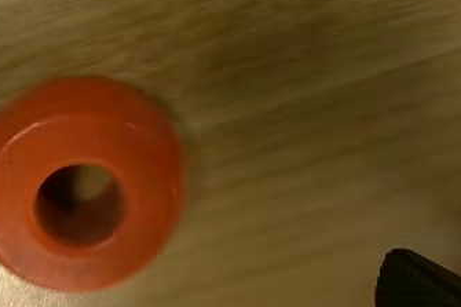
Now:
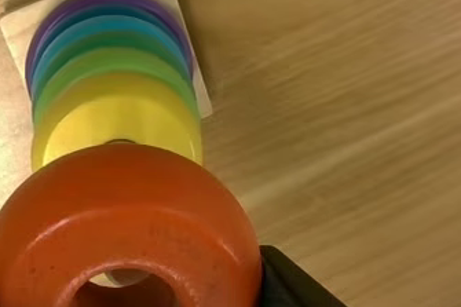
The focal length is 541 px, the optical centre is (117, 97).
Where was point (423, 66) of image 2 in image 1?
out of view
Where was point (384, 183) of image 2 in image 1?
out of view
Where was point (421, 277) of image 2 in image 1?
out of view
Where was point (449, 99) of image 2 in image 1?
out of view
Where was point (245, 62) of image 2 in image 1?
out of view
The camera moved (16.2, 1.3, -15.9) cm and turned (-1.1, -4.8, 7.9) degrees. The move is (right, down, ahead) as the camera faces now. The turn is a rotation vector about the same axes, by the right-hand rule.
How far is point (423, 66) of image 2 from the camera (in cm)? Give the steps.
Same point in image 1: out of view, so can't triangulate
Depth by eye ≈ 29.6 cm
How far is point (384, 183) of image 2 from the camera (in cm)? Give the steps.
Same point in image 1: out of view, so can't triangulate
Depth by eye ≈ 31.4 cm
